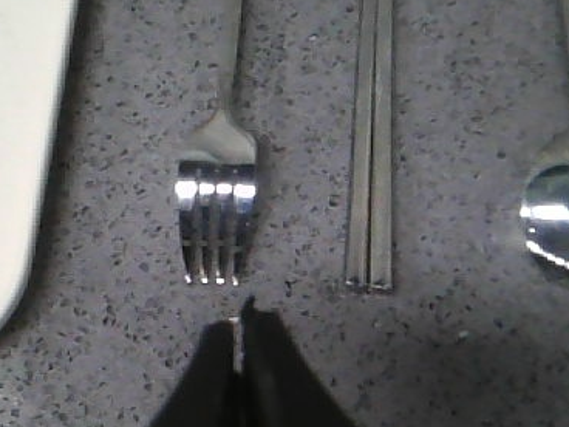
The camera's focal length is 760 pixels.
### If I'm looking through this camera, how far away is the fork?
Relative to the camera, the fork sits at a depth of 0.235 m.

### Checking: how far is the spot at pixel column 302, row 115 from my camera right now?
The camera sees the spot at pixel column 302, row 115 at a depth of 0.252 m.

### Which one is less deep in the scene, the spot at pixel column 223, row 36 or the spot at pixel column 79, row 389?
Of the spot at pixel column 223, row 36 and the spot at pixel column 79, row 389, nearest the camera position is the spot at pixel column 79, row 389.

